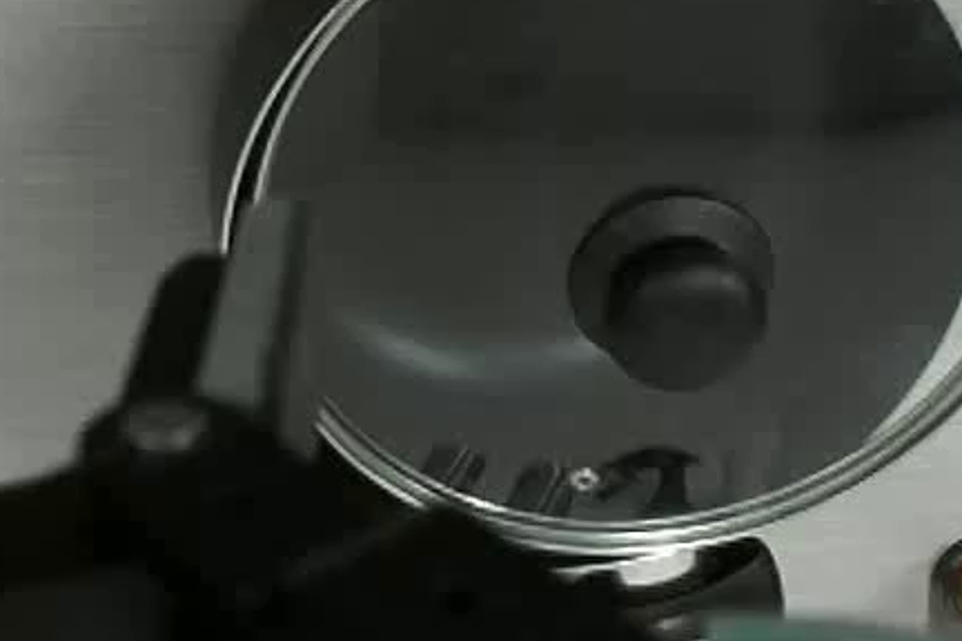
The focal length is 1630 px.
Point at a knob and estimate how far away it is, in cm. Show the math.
Pixel: (686, 319)
Edge pixels: (604, 217), (751, 353)
Span in pixels = sqrt((751 - 604)**2 + (353 - 217)**2) = 200 px
Actual span ~ 5.7 cm
Distance = focal length * actual span / span in pixels = 1630 * 5.7 / 200 = 46.5 cm
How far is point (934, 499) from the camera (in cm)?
71.3
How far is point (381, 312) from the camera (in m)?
0.52
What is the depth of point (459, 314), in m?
0.52
